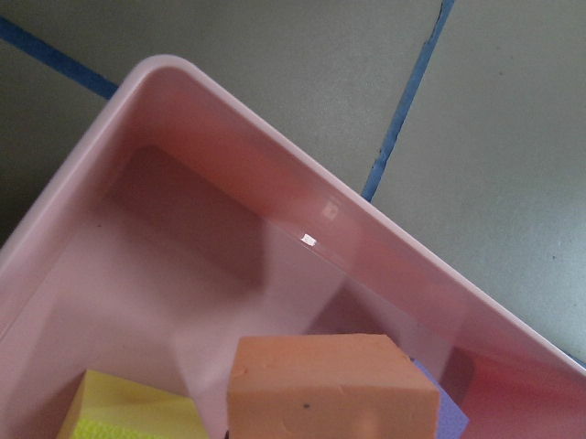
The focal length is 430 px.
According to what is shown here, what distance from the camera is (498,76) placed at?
36.2 cm

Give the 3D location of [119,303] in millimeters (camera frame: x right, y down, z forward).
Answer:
(-94, 44, 231)

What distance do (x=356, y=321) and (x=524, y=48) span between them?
288 millimetres

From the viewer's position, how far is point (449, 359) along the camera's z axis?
0.318 m

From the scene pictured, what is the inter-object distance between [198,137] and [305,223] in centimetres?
7.6

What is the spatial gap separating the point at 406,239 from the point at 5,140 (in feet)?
0.668

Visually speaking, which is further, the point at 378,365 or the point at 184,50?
the point at 184,50

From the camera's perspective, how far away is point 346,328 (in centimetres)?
28.6

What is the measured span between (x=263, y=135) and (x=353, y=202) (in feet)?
0.152

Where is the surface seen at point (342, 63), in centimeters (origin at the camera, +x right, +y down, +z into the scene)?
(3.5, -11.2, 30.1)

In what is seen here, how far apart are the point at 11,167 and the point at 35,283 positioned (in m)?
0.063

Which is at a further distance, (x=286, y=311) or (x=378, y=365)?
(x=286, y=311)

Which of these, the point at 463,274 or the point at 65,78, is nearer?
the point at 65,78

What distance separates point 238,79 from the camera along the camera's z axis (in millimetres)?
268

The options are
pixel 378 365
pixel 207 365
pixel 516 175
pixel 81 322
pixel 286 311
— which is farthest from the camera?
pixel 516 175

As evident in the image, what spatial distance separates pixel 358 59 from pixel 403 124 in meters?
0.058

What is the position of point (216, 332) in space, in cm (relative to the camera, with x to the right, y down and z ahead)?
(-4.5, 6.5, 25.1)

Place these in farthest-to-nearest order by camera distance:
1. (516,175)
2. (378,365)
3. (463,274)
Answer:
(516,175)
(463,274)
(378,365)

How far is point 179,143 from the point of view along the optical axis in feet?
0.721

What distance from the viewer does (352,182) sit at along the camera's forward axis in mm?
298

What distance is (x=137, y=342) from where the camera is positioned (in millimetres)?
233

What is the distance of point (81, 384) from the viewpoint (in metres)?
0.214

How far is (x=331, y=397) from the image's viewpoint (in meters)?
0.126
